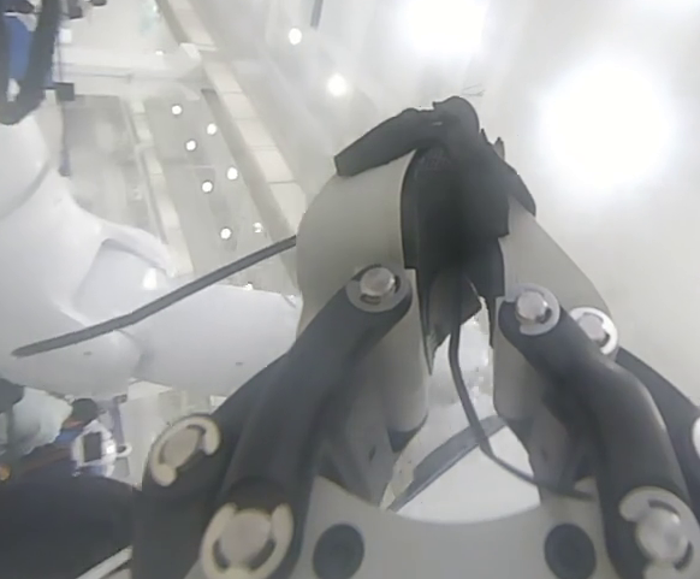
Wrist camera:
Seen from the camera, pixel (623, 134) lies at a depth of 344.0 centimeters.
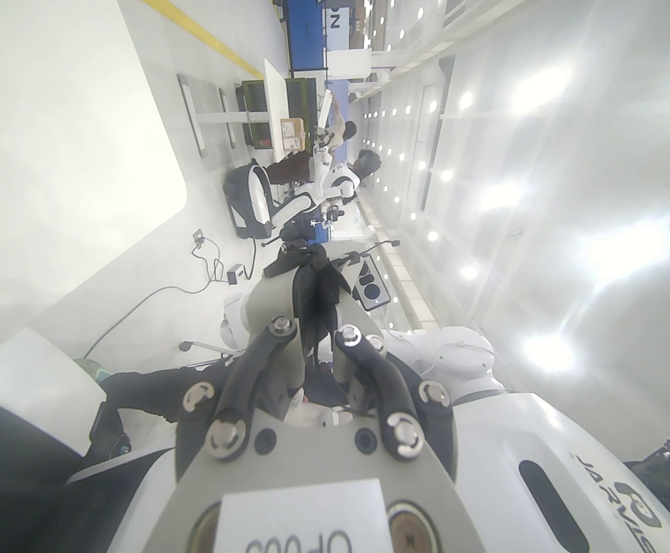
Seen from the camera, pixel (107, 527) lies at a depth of 38.4 centimeters.
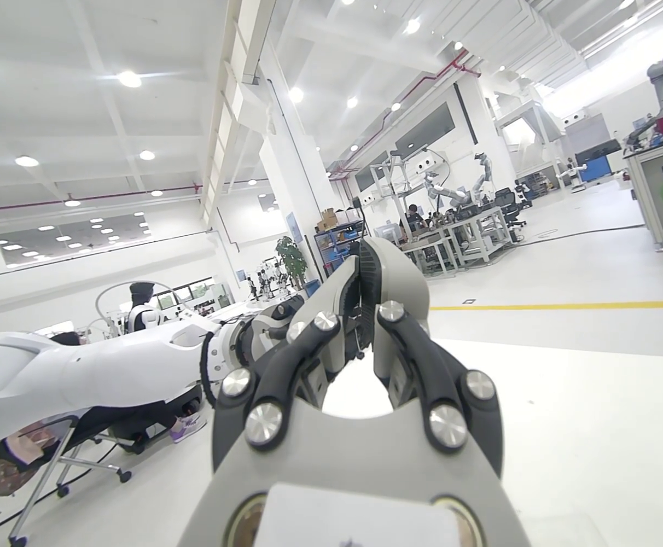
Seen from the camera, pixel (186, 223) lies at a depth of 761.1 centimeters.
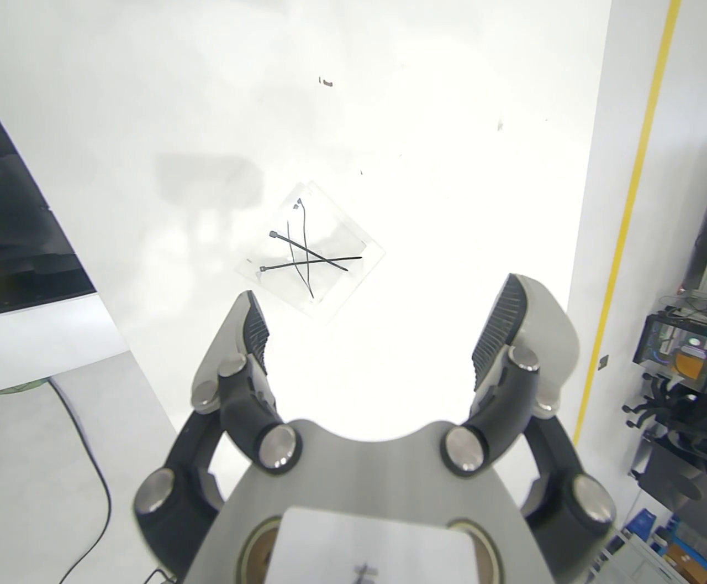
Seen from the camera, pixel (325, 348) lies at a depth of 28.2 centimeters.
